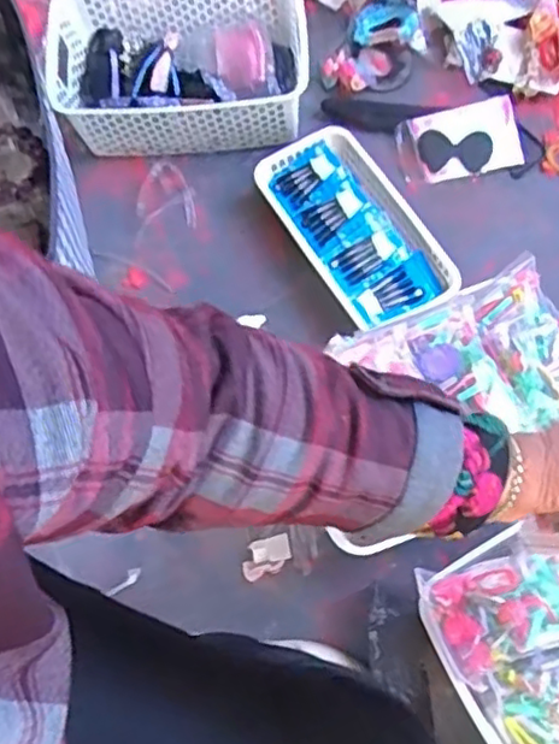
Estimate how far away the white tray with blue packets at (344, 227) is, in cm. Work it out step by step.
Endpoints: (292, 143), (419, 311)
Physical size ≈ 24.6 cm
Size in the image = sqrt((419 - 292)^2 + (311 - 143)^2) = 211 px
Focal length ≈ 730 px
Depth = focal length * physical size / size in the image = 730 * 24.6 / 211 = 85.1 cm
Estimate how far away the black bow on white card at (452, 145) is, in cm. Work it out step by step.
Endpoints: (398, 157), (518, 128)
Physical size ≈ 15.3 cm
Size in the image = sqrt((518 - 398)^2 + (157 - 128)^2) = 123 px
Depth = focal length * physical size / size in the image = 730 * 15.3 / 123 = 90.8 cm
